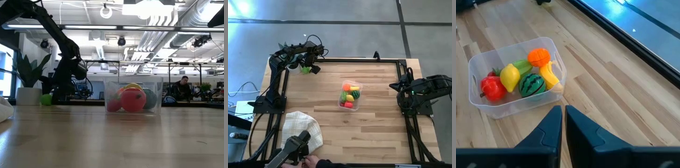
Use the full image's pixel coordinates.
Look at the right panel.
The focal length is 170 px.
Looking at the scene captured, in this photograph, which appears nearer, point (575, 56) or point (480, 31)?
point (575, 56)

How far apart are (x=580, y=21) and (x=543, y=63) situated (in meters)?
0.266

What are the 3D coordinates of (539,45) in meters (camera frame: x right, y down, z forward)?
(-0.072, -0.097, 0.423)

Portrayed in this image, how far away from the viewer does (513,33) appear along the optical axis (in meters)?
0.556

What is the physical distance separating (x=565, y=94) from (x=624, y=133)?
0.487 ft

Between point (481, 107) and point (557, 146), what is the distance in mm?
303

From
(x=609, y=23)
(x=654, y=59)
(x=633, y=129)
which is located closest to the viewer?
(x=633, y=129)

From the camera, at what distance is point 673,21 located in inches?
91.61

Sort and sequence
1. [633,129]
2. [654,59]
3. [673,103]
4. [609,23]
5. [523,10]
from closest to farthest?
[633,129] < [673,103] < [654,59] < [609,23] < [523,10]

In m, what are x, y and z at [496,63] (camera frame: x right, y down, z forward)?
(-0.182, -0.051, 0.419)

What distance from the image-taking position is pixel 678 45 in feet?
6.797

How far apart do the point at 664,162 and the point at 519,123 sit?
356mm

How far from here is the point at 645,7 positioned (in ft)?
8.257

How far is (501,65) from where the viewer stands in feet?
1.397

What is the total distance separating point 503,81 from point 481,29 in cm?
32.4

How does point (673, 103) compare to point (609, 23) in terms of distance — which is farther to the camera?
point (609, 23)

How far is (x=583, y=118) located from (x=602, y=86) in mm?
345

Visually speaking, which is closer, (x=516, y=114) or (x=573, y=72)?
(x=516, y=114)

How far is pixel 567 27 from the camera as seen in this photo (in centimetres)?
56.8

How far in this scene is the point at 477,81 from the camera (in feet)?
1.253

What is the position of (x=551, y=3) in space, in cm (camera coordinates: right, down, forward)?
(-6.5, -31.8, 66.5)

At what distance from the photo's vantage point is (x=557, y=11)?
0.627 metres

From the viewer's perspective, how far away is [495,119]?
0.369 metres
